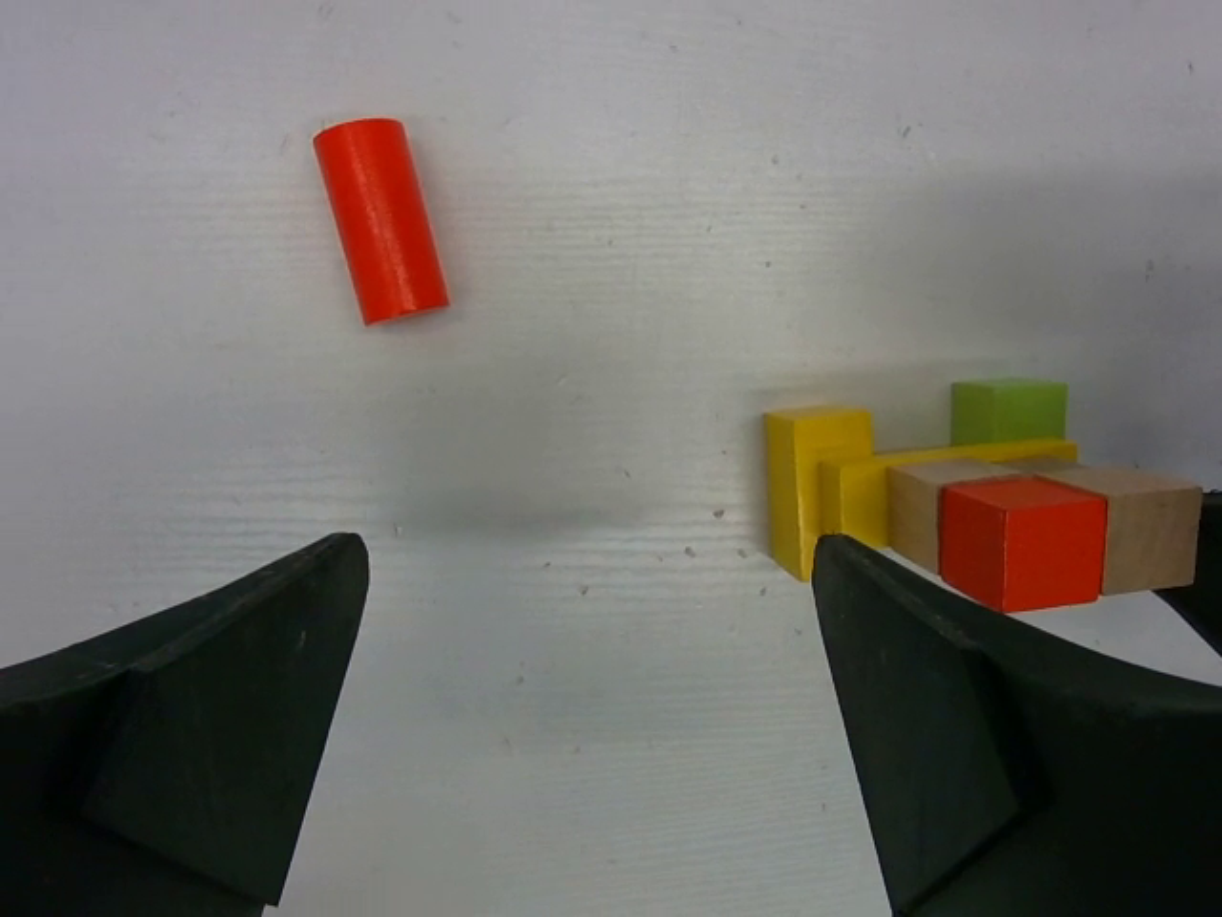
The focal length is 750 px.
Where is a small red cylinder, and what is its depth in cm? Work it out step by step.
Position in the image: (367, 163)
Edge pixels: (355, 120), (406, 314)
Size in the image = sqrt((406 - 355)**2 + (314 - 120)**2) = 201 px
Real size ~ 5.0 cm
Distance = focal length * real size / size in the image = 750 * 5.0 / 201 = 18.7 cm
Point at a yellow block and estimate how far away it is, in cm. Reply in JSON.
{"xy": [812, 434], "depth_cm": 22.0}
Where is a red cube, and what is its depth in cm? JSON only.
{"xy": [1024, 539], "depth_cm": 17.1}
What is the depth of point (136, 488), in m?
0.215
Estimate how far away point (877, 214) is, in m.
0.238
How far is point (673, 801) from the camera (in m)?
0.260
